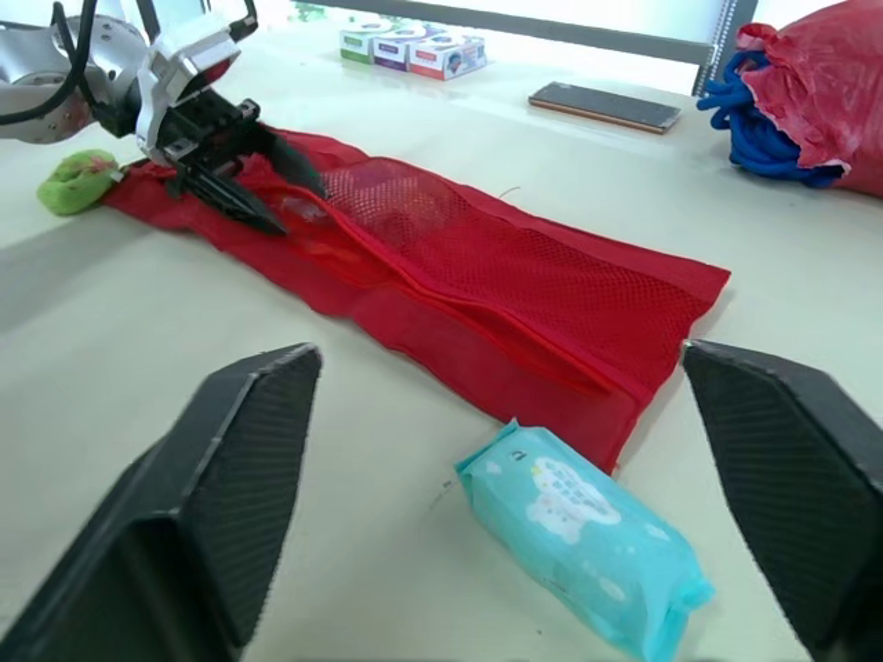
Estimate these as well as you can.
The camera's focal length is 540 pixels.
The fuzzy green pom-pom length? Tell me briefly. It comes to about 0.064 m.
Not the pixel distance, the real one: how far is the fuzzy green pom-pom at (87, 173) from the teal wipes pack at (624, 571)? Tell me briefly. Around 0.453 m, point to point.
